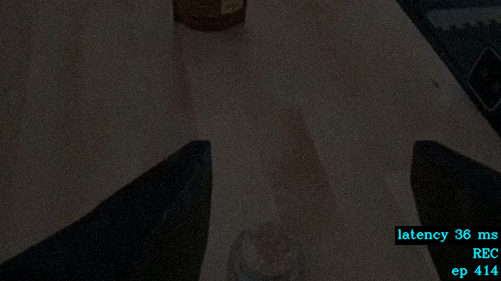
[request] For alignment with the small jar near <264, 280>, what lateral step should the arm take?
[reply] Left 13 millimeters
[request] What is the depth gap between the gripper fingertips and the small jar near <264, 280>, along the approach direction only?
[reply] 104 millimeters
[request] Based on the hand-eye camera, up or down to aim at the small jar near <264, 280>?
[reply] Down
